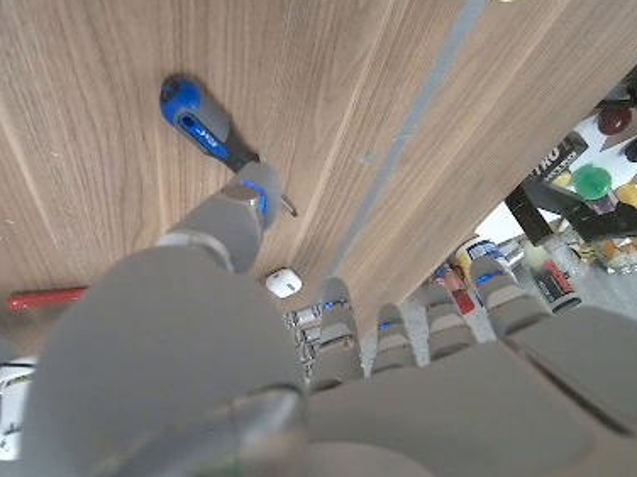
Input: The surface at (165,175) closer than the surface at (392,168)? Yes or no?
Output: yes
Input: How far does the surface at (588,51) sit from the surface at (165,175), in cm? No need to be exact.
Output: 45 cm
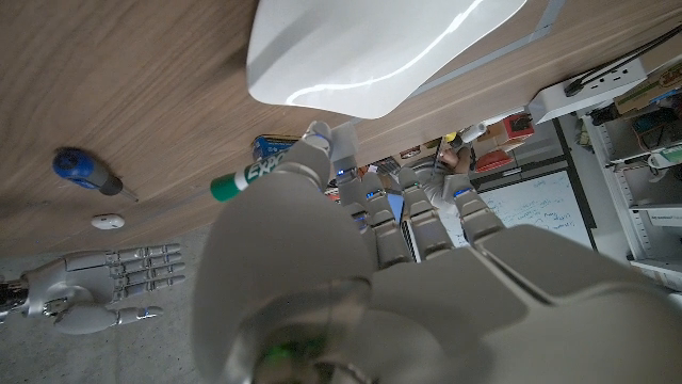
Input: The surface at (529,190) closer than the surface at (177,200)? Yes or no?
Output: no
Input: How far does the surface at (529,190) sit from the surface at (177,200), in cm? No need to be exact.
Output: 211 cm
